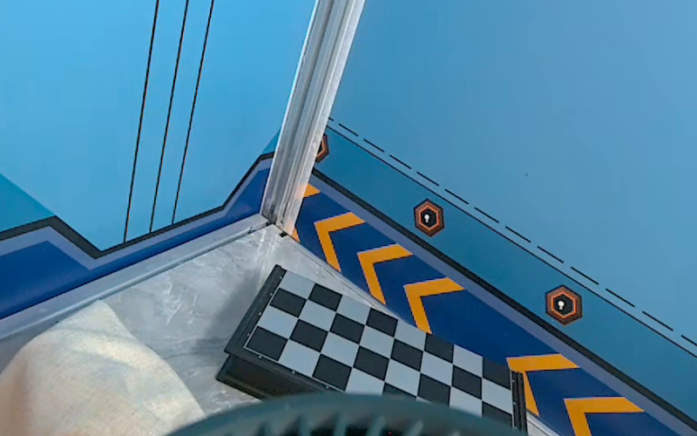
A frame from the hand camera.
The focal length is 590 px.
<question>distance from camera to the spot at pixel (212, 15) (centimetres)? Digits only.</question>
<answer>62.0</answer>
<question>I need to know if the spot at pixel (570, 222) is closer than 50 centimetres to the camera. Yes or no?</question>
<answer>No.</answer>
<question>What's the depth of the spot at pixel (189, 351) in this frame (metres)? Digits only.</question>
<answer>0.598</answer>
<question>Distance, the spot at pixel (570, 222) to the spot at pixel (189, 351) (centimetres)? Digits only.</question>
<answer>45.0</answer>
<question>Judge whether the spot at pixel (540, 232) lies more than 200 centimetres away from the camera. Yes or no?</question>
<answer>No.</answer>
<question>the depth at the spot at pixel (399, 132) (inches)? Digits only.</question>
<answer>30.8</answer>
